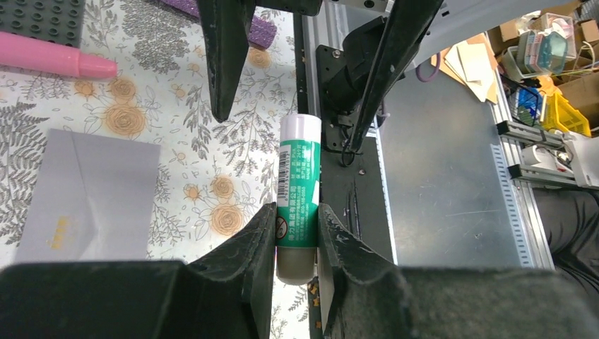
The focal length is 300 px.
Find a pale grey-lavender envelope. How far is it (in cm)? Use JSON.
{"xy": [90, 208], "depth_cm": 32.1}
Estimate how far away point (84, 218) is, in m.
0.316
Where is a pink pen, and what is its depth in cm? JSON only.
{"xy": [27, 53], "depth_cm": 31.3}
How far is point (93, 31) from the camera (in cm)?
37.7
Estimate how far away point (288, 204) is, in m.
0.133
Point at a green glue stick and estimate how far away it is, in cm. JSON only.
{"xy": [296, 233], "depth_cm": 13.1}
